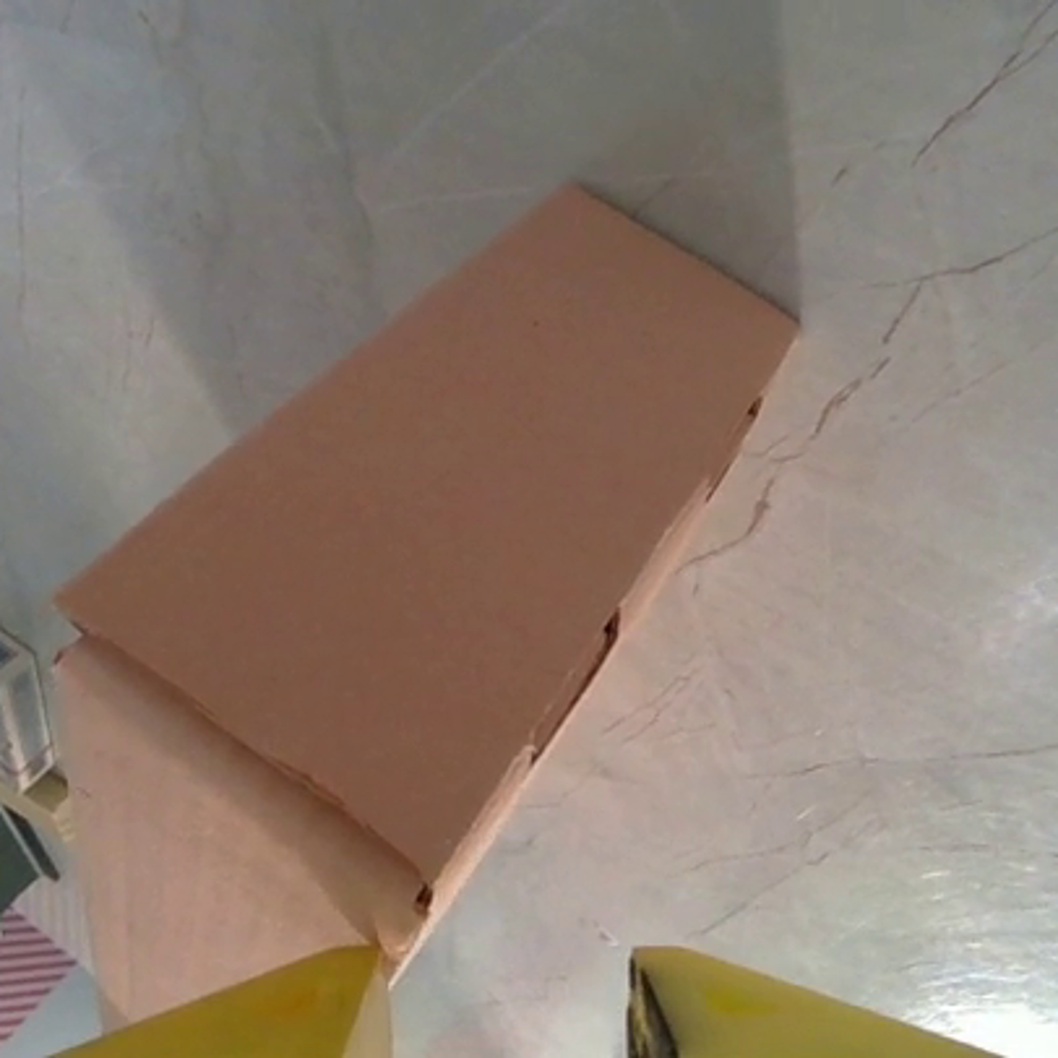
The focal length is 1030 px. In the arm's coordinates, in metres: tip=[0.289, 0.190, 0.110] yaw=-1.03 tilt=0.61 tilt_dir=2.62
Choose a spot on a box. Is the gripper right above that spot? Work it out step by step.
Box: at (373, 608)
Spot straight below the gripper: (843, 461)
Gap right in the picture ≈ -0.023 m
Gap up in the picture ≈ 0.026 m (measured in the arm's xy plane; from this camera angle, the point appears below the landing spot)
Picture right, in the arm's axes = (cos(yaw), sin(yaw)) = (cos(-1.03), sin(-1.03)) = (0.515, -0.857)
Picture up, in the arm's axes = (-sin(yaw), cos(yaw)) = (0.857, 0.515)
Move = gap right × picture right + gap up × picture up = -0.023 × (0.515, -0.857) + 0.026 × (0.857, 0.515) = (0.010, 0.033) m
New position = tip + move = (0.289, 0.190) + (0.010, 0.033) = (0.299, 0.223) m
Length of the move = √(0.010² + 0.033²) = 0.034 m
Lined up (within 0.02 m)? 0.034 ≥ 0.02, so no
